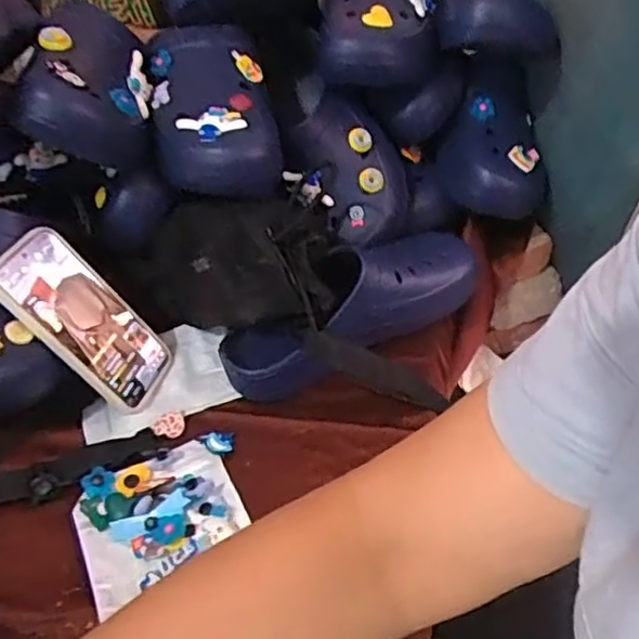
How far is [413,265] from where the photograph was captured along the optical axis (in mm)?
619

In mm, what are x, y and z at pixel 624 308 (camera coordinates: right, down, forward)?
(110, -4, 232)

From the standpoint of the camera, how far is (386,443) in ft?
1.792

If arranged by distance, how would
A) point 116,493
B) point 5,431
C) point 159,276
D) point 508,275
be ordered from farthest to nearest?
point 508,275 → point 159,276 → point 5,431 → point 116,493

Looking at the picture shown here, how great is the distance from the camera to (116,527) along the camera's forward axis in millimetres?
531

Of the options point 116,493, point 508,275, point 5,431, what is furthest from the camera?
point 508,275

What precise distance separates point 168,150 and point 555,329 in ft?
1.438

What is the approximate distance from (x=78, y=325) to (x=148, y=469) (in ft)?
0.453

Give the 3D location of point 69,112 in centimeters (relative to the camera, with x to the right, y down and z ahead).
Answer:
(-19.3, -16.2, 54.9)

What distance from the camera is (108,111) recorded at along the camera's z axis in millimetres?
575

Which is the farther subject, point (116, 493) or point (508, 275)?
point (508, 275)

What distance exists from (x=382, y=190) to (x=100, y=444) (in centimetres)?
36.1

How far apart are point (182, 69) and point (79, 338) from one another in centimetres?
25.9

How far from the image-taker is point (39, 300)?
0.571 metres

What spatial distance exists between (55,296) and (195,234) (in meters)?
0.131

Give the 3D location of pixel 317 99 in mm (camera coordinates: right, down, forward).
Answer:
(0, -226, 694)

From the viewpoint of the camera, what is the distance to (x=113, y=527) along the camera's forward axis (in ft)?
1.743

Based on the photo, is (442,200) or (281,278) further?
(442,200)

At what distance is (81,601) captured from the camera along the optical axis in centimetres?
49.2

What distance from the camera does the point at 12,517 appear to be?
556 mm

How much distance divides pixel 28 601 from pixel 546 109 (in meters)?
0.638

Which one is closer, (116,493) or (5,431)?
(116,493)

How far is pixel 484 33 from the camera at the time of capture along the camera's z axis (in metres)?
0.613
